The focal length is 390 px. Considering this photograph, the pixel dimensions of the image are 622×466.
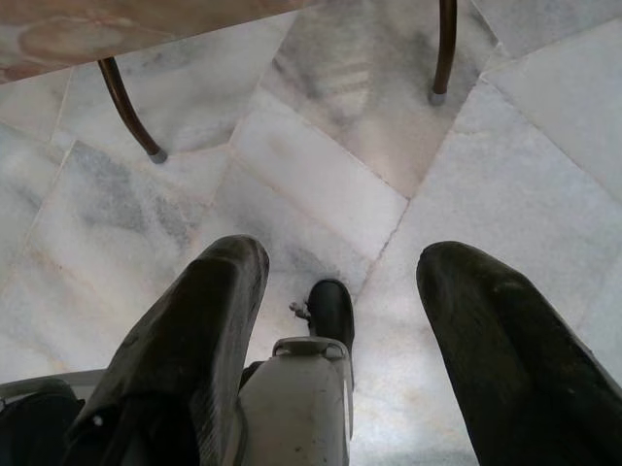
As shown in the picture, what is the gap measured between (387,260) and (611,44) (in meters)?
0.499

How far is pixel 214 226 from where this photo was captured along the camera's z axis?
2.144ft

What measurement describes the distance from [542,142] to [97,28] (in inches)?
24.95

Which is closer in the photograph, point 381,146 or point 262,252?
point 262,252

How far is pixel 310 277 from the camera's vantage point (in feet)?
2.093

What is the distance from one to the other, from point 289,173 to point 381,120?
174 mm

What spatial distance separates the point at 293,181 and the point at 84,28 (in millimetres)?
354

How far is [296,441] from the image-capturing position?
0.170 metres

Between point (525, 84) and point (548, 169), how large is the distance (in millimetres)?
142

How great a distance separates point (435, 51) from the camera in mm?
630

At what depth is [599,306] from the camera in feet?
2.011

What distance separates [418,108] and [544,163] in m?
0.222

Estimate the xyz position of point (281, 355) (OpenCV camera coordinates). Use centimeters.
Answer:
(-2.3, 10.2, 30.9)

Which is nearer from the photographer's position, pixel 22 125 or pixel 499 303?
pixel 499 303

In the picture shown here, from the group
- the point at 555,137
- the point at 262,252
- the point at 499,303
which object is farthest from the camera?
the point at 555,137

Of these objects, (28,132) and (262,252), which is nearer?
(262,252)

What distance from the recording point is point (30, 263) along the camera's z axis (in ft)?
2.235

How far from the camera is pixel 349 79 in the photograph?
25.15 inches

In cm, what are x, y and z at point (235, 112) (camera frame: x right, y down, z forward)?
(-12.5, -19.5, 65.1)

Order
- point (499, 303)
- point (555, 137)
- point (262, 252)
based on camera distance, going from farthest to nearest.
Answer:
point (555, 137)
point (262, 252)
point (499, 303)

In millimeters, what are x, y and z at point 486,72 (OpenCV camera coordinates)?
(287, -253, 626)

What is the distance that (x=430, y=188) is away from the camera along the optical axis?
629 millimetres

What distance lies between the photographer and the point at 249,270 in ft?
0.273
